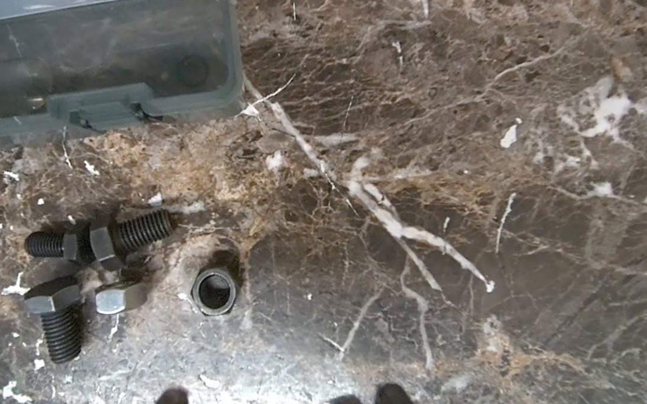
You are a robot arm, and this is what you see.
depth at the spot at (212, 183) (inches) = 8
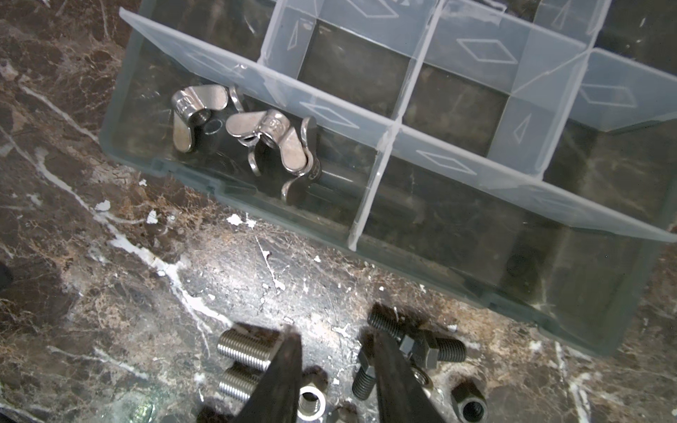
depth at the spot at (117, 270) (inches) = 7
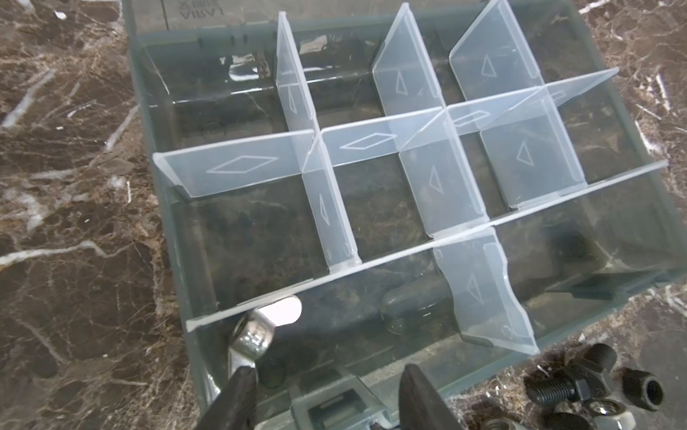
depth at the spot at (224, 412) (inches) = 3
